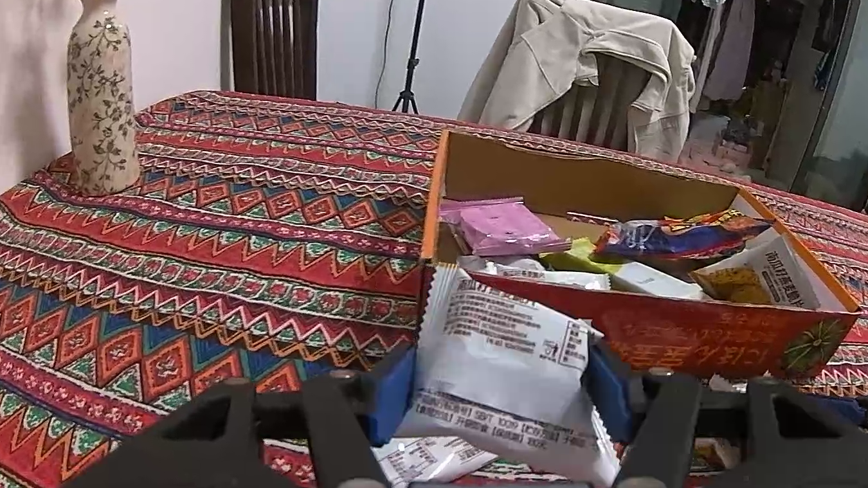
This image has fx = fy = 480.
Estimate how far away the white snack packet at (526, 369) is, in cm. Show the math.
True size ≈ 4.5 cm
Opposite edges: (505, 456), (542, 305)
Size in the image = √((542 - 505)² + (456 - 305)²) = 155 px
Depth = focal length × true size / size in the image = 480 × 4.5 / 155 = 13.9 cm
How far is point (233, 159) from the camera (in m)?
0.462
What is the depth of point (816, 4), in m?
2.993
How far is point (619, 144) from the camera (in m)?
1.289
